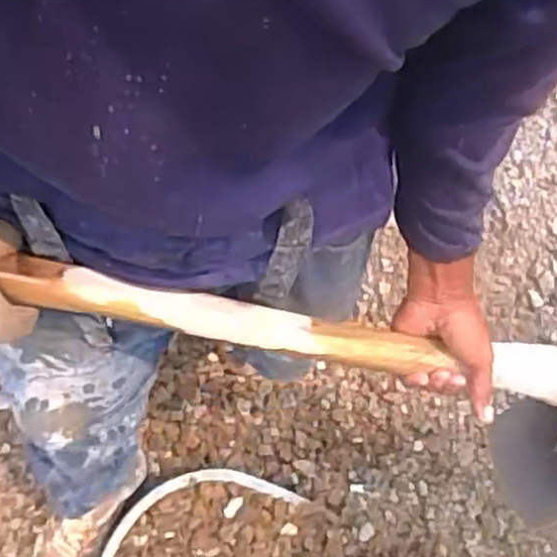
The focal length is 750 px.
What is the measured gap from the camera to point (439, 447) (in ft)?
4.344

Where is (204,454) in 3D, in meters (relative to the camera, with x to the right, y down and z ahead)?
(-0.130, 0.314, 1.382)

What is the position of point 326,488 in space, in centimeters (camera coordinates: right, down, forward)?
(8.8, 37.6, 137.1)

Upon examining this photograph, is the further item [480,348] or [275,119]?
[480,348]

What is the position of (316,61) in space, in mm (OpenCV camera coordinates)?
(16, -92, 316)

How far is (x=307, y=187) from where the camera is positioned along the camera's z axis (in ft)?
1.628

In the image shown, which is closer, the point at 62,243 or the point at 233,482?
the point at 62,243

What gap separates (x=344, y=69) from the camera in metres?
0.330

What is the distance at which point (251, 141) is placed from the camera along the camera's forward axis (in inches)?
15.94

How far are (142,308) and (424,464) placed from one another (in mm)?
879

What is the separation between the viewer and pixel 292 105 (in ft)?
1.186

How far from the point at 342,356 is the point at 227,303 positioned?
5.09 inches

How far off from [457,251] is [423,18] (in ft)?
1.173

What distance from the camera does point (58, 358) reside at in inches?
29.02

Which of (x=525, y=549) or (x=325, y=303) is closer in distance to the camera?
(x=325, y=303)

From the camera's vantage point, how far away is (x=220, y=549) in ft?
3.975

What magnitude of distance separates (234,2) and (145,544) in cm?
108.7

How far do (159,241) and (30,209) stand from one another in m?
0.096

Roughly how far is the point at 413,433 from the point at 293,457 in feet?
0.730

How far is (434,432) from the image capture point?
4.363 ft

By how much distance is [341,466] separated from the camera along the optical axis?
54.26 inches

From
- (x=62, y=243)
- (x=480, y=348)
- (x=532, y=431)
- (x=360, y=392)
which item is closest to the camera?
(x=62, y=243)

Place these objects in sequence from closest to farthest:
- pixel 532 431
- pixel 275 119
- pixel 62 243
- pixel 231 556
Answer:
pixel 275 119 < pixel 62 243 < pixel 532 431 < pixel 231 556
